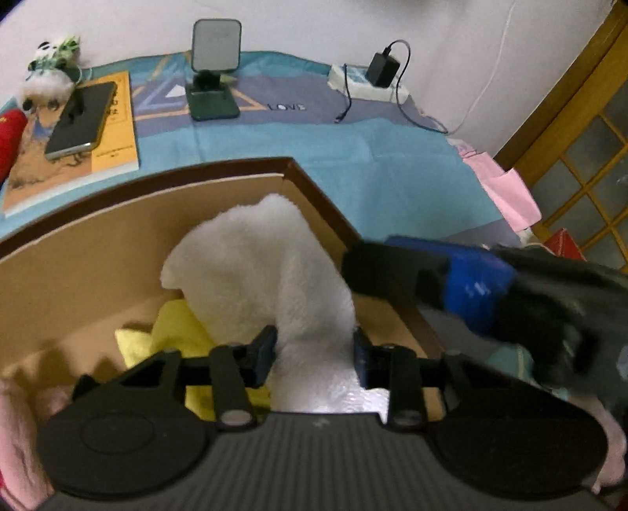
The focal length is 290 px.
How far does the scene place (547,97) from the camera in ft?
3.00

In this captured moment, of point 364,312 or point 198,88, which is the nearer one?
point 364,312

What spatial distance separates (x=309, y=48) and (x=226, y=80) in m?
0.18

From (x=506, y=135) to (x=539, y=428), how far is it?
151.6cm

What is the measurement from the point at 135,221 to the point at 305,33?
0.49 metres

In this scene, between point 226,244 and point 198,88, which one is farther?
point 198,88

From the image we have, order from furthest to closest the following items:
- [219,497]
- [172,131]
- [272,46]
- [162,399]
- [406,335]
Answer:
1. [272,46]
2. [172,131]
3. [406,335]
4. [162,399]
5. [219,497]

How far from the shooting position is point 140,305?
0.637ft

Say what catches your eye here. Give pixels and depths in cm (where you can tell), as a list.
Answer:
- white fluffy towel [255,267]: 14.1 cm
- panda plush [50,66]
- phone stand [214,78]: 36.1 cm
- power strip [364,82]: 48.2 cm
- red plush [12,138]
- brown cardboard box [326,197]

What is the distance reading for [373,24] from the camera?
0.45 m

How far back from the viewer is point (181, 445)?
47 mm

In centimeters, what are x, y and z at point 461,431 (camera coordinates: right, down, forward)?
(3.1, 3.8, 5.2)

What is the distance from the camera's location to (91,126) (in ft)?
0.79

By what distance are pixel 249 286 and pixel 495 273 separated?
11.2 centimetres

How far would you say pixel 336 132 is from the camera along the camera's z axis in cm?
39.3

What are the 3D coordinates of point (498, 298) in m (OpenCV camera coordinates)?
(0.045, 0.009, 0.065)

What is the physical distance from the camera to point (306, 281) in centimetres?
13.0

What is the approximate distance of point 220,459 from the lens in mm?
45
